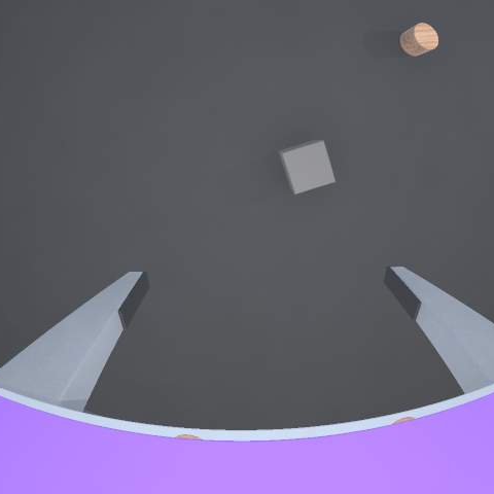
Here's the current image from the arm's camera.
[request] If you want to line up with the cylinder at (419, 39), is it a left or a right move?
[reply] right
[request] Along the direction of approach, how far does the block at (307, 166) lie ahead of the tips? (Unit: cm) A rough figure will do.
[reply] 12 cm
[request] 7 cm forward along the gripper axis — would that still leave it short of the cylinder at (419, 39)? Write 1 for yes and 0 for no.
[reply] 1
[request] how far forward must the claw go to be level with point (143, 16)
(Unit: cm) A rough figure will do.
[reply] 16 cm
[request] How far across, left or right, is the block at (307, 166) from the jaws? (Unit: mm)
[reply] right by 36 mm
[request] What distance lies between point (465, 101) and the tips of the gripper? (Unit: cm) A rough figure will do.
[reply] 28 cm
